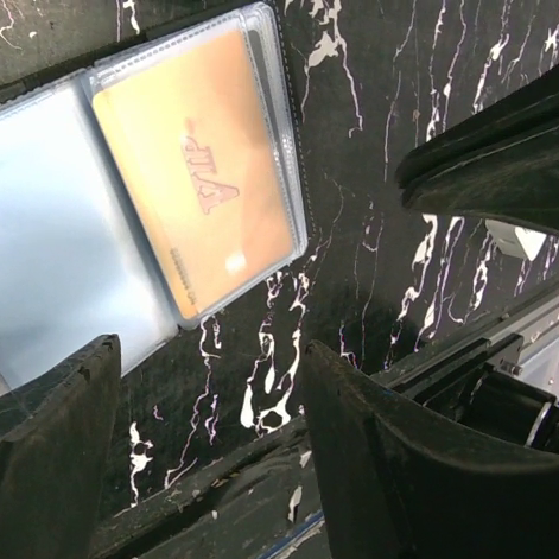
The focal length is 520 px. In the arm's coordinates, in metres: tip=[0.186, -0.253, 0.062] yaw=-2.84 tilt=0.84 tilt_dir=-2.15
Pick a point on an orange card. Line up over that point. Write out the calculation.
Orange card: at (182, 115)
Spot straight below the gripper: (134, 307)
Offset right in the image ≈ 0.015 m
Offset up in the image ≈ 0.062 m
Image right, in the arm's axes = (cos(yaw), sin(yaw)) = (cos(-2.84), sin(-2.84)) = (-0.955, -0.297)
Image up, in the arm's axes = (-sin(yaw), cos(yaw)) = (0.297, -0.955)
Move = offset right * image right + offset up * image up = 0.015 * (-0.955, -0.297) + 0.062 * (0.297, -0.955) = (0.004, -0.064) m
New position = tip + move = (0.186, -0.253) + (0.004, -0.064) = (0.190, -0.317) m
Distance to move = sqrt(0.004^2 + (-0.064)^2) = 0.064 m
Lined up already (within 0.02 m)? 0.064 >= 0.02, so no
